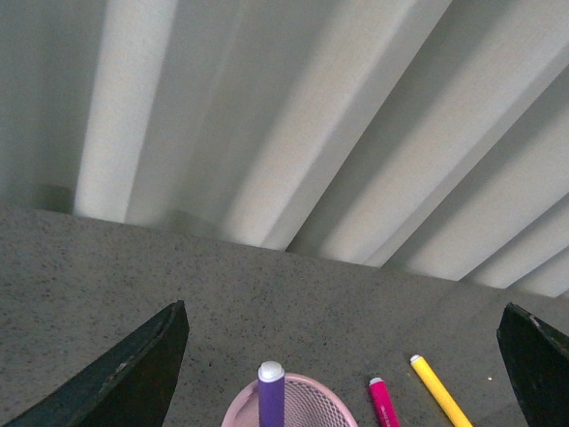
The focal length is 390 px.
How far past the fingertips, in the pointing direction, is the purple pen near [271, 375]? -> About 0.066 m.
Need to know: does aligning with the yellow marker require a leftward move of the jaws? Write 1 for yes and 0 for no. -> 0
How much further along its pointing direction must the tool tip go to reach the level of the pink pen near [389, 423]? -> About 0.149 m.
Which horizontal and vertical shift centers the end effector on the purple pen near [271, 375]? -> Left: 0.027 m, down: 0.099 m.
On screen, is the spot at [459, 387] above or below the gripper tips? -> Below.
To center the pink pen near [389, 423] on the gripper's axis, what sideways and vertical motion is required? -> Right: 0.072 m, down: 0.264 m.
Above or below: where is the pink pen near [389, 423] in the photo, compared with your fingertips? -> Below.
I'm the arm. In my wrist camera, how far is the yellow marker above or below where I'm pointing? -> Down: 0.285 m.
